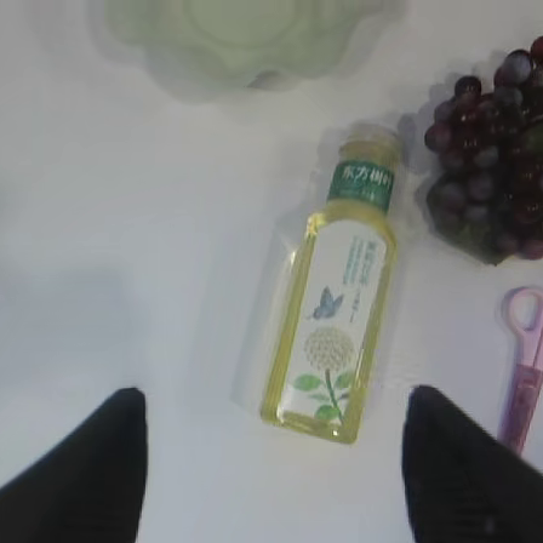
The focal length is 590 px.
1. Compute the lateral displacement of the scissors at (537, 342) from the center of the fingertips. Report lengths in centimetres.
Close to 18.3 centimetres to the right.
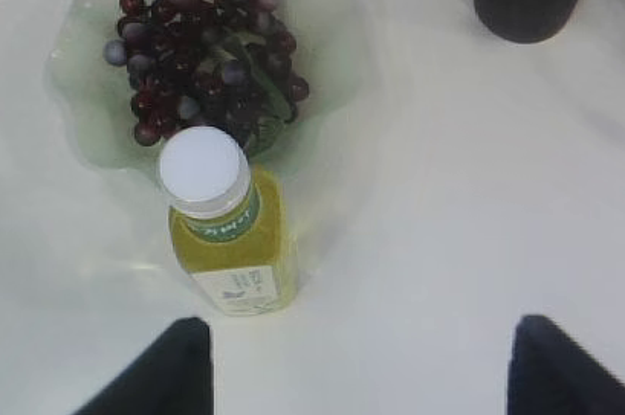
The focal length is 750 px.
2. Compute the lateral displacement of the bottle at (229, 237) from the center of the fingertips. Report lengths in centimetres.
Close to 6.4 centimetres to the left.
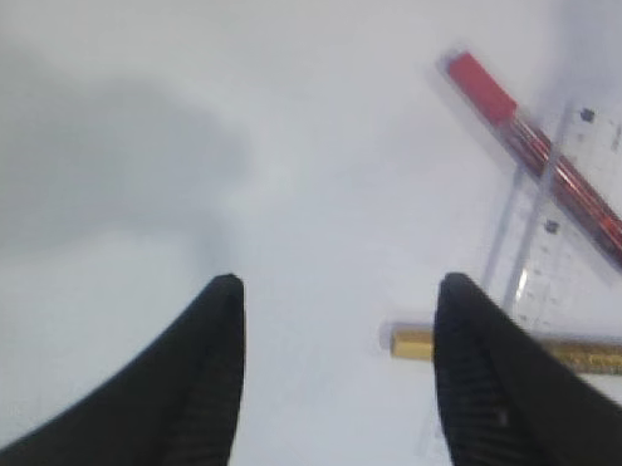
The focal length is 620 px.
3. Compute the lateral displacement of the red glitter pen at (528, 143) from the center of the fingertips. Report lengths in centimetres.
Close to 8.0 centimetres to the right.
